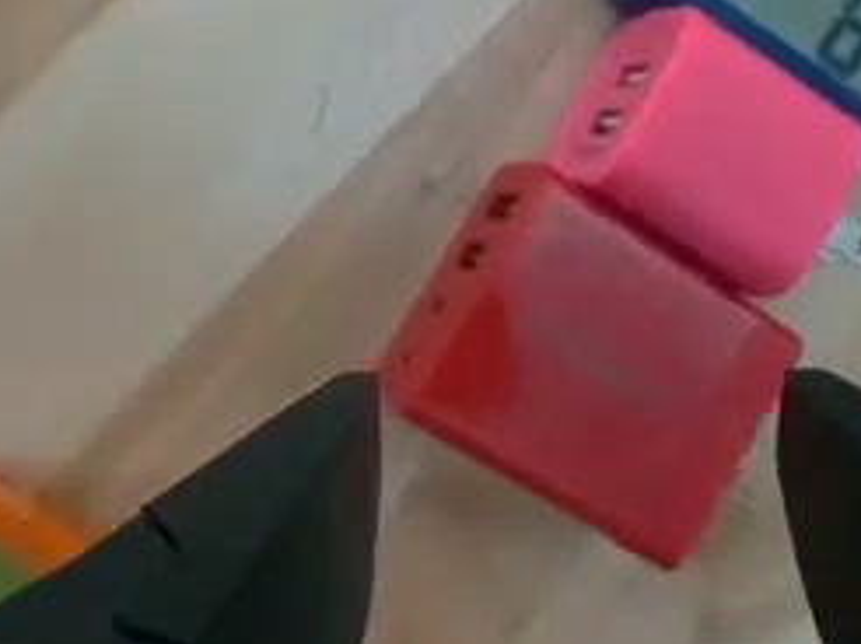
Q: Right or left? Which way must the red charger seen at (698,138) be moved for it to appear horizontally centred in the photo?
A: left
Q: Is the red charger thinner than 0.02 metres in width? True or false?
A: False.
